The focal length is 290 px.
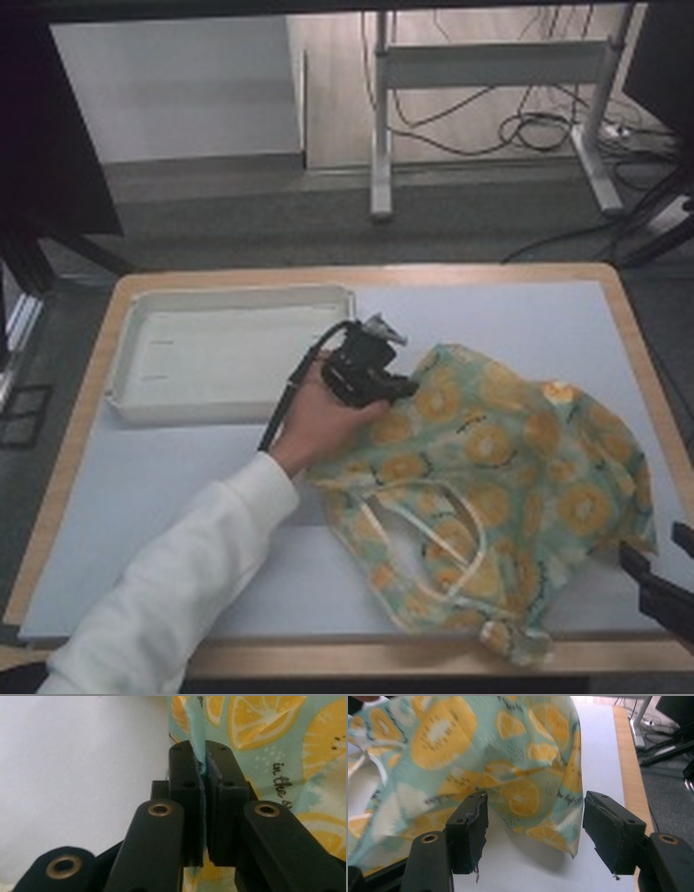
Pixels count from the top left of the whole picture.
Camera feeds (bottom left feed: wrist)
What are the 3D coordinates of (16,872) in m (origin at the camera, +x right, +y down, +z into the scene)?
(-0.076, 0.038, 0.145)

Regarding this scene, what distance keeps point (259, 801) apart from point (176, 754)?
0.039 metres

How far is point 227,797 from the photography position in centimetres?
8.4

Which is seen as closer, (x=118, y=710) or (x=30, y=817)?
(x=30, y=817)

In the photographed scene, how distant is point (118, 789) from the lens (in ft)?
0.546

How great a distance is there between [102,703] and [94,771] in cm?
4.9

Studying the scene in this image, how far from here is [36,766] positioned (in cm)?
16.5

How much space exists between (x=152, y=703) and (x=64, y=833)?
3.87 inches

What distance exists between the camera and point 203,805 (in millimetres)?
89

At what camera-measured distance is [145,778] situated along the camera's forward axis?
171mm

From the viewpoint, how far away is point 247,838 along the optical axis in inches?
2.93

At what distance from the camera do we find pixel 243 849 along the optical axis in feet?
0.268

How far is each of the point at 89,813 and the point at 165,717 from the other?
0.258 feet

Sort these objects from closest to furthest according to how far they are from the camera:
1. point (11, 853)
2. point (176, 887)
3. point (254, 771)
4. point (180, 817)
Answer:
point (176, 887) < point (180, 817) < point (11, 853) < point (254, 771)

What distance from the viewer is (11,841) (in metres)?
0.149

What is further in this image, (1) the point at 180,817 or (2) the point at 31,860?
(2) the point at 31,860

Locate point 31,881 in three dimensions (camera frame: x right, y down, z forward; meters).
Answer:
(-0.027, 0.017, 0.058)
